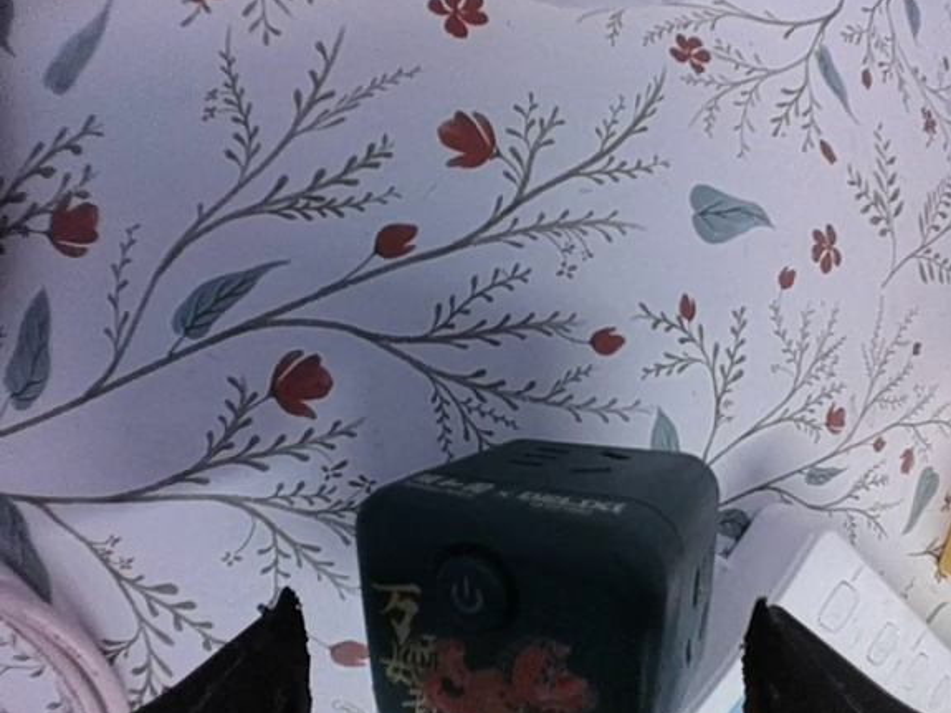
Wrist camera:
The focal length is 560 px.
1. For alignment with the white power strip at (x=788, y=561), is a rightward move of the end effector required?
Yes.
2. Teleop check — nudging the hand 4 in forward, would it still be short of the white power strip at (x=788, y=561)?
No.
